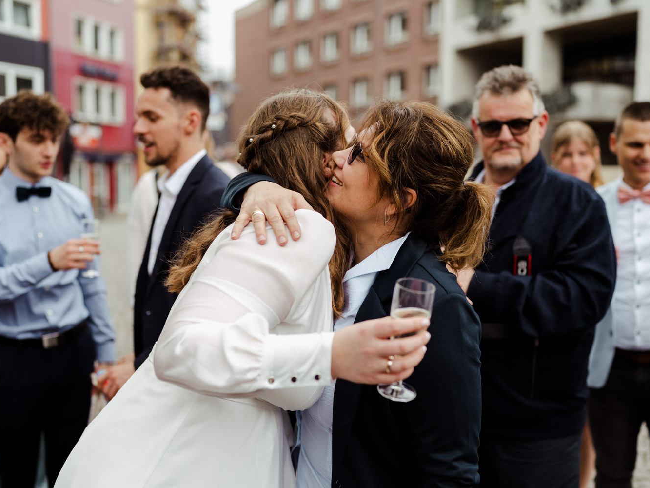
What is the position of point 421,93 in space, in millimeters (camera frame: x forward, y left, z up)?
(27040, -4713, 7379)

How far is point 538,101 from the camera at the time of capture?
2977 millimetres

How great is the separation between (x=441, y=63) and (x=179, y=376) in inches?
922

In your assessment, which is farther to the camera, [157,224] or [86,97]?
[86,97]

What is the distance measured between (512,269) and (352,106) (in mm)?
27679

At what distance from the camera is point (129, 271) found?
4.81 meters

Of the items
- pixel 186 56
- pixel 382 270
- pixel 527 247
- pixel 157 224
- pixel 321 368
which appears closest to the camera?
pixel 321 368

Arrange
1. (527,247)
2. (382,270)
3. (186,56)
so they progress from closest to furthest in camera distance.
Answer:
(382,270)
(527,247)
(186,56)

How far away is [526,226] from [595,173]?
10.0 ft

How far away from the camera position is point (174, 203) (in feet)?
9.62

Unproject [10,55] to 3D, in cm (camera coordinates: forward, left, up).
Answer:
(2241, 1274, 761)

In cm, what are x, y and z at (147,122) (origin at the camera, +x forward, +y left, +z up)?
(327, 105, 72)

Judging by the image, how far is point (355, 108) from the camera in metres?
29.0

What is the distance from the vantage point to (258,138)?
1.70 meters

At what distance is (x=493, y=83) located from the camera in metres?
2.95

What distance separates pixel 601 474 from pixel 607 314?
0.95 metres

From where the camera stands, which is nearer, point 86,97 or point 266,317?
point 266,317

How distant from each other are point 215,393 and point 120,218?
2716 centimetres

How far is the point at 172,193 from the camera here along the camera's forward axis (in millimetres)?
3186

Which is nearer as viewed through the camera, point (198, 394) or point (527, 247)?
point (198, 394)

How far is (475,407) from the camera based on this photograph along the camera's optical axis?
5.04 ft

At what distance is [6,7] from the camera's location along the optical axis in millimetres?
21969

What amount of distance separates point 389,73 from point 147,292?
27.8m
